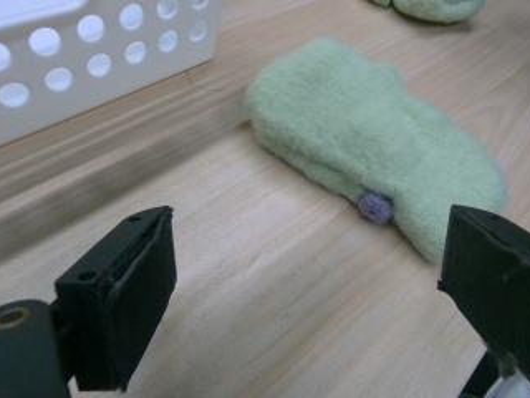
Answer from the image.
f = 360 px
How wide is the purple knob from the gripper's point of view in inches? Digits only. 0.6
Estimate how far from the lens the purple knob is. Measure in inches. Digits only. 5.6
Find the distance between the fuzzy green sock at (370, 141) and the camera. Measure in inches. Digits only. 5.5
